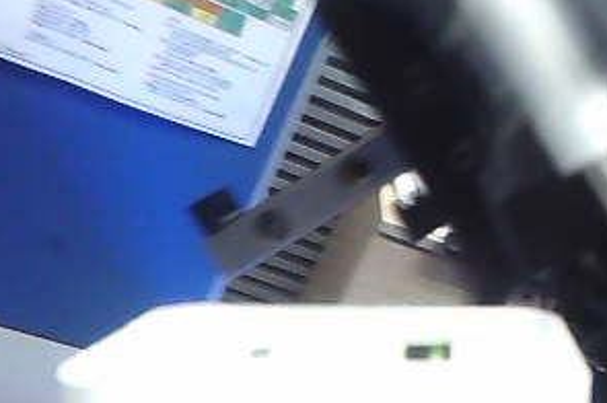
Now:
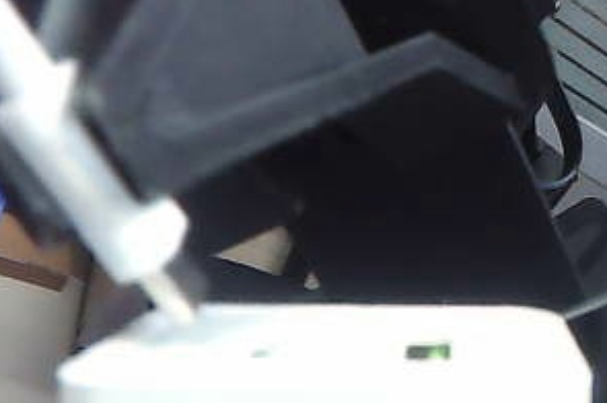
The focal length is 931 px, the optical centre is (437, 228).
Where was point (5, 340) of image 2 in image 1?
out of view
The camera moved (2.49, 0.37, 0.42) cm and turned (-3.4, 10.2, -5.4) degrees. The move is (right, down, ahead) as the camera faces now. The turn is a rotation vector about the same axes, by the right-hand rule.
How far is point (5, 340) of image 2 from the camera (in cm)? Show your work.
Match in image 1: out of view, so can't triangulate
Depth by eye ≈ 197.3 cm
